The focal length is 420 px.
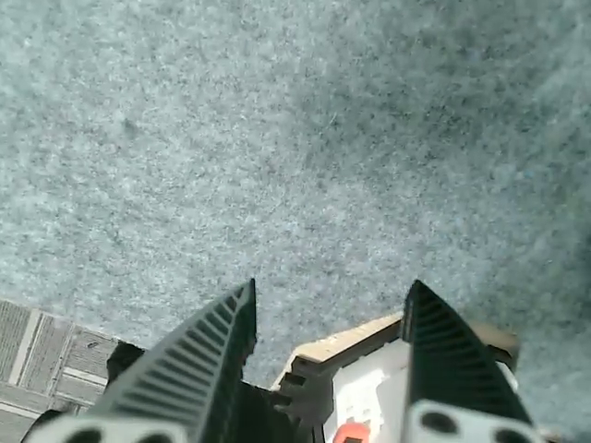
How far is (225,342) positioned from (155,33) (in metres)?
0.121

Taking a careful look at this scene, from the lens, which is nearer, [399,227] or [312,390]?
[399,227]

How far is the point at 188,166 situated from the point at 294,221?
0.054m

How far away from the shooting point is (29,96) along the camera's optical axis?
16.4 centimetres

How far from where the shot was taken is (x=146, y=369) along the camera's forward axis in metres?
0.089

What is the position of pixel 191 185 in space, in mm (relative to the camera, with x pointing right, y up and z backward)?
(-45, 17, -185)

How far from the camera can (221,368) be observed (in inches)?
3.55

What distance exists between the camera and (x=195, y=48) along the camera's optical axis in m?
0.160

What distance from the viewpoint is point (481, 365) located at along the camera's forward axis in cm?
9.0

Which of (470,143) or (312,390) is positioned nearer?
(470,143)

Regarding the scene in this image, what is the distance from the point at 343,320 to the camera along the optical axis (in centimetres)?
21.7

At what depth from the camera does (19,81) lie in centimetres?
16.2

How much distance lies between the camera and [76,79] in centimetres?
16.3

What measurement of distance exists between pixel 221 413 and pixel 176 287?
0.129 m

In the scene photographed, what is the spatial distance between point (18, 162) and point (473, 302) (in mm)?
220

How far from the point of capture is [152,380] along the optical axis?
3.38 inches

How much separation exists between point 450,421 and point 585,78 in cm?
16.7

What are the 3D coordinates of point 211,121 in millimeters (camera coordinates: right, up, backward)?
(-34, 42, -173)

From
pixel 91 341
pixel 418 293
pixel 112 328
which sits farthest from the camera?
pixel 91 341

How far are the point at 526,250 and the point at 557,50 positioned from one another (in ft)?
0.302

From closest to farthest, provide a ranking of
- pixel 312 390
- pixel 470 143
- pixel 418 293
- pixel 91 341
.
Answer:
pixel 418 293 → pixel 470 143 → pixel 312 390 → pixel 91 341

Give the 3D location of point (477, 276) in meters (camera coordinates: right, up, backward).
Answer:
(0.091, -0.026, -0.207)

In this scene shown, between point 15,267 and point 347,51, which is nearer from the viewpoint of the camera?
point 347,51
